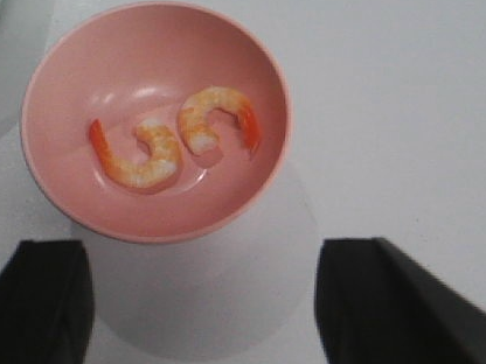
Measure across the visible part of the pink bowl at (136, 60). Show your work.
True span ≈ 13.1 cm
Edges: (21, 122), (289, 122)
Apparent span = 289 - 21 = 268 px
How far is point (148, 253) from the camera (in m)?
0.31
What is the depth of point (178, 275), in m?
0.31
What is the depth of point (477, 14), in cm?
38.0
